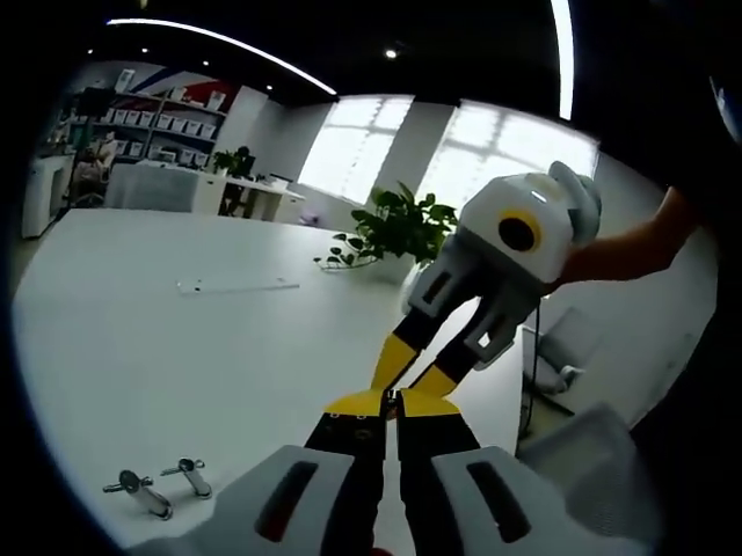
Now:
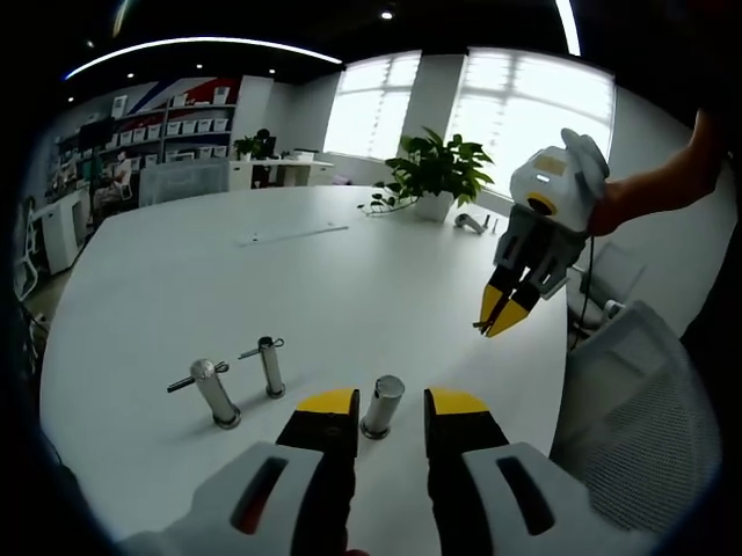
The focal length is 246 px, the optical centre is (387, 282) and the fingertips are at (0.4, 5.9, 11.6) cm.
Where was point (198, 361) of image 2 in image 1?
[124, 470]
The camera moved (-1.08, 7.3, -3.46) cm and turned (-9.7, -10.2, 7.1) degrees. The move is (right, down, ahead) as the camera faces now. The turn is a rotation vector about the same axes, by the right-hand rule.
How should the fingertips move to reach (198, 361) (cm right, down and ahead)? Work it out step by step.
Match in image 1: (124, 470)
Lens distortion: too large to triangulate
Depth ≈ 12.3 cm
Right of the camera ≈ -12.8 cm
Down from the camera ≈ 5.4 cm
Offset = (right, down, depth) − fingertips = (-12.8, 5.4, 12.3) − (0.4, 5.9, 11.6) = (-13.2, -0.5, 0.7) cm
Between the fingers? no
